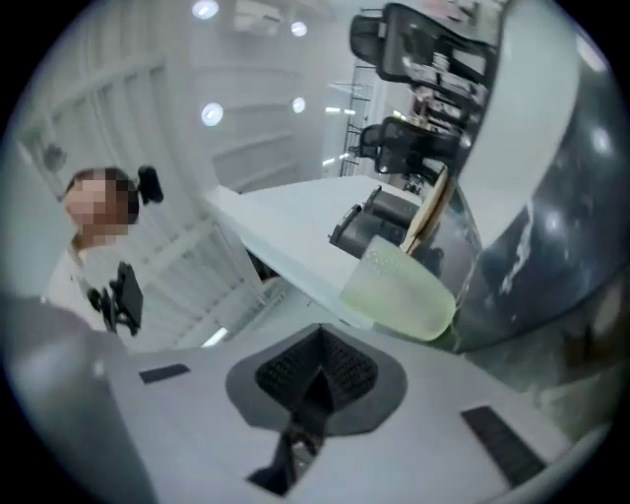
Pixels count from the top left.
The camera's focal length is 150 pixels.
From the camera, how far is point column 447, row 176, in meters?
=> Roughly 0.295 meters.
